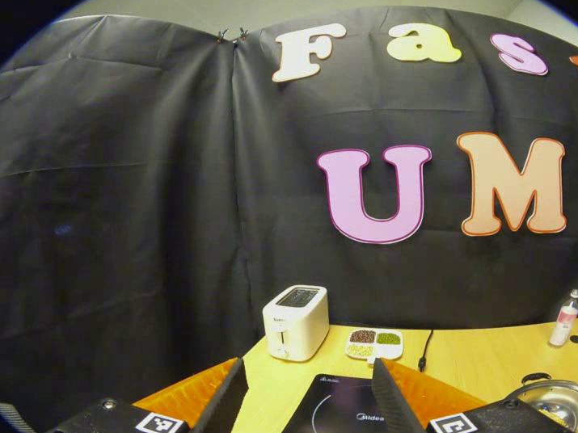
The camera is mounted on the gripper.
> Estimate how far from the lens the point at x=521, y=182 is. Reply in plain English.
The camera is separated from the point at x=521, y=182 by 45.0 centimetres.
> i need the depth for the point at x=317, y=73
Reply in plain English.
The estimated depth of the point at x=317, y=73 from the camera is 66.7 centimetres.
> How far is the point at x=359, y=90 away from the point at x=521, y=182? Reply in plain English.
Taking depth into account, the point at x=359, y=90 and the point at x=521, y=182 are 51.8 centimetres apart.
> Which of the point at x=390, y=346 and the point at x=359, y=90 is at the greater distance from the camera? Reply in plain English.
Between the point at x=390, y=346 and the point at x=359, y=90, the greater distance from the camera belongs to the point at x=359, y=90.
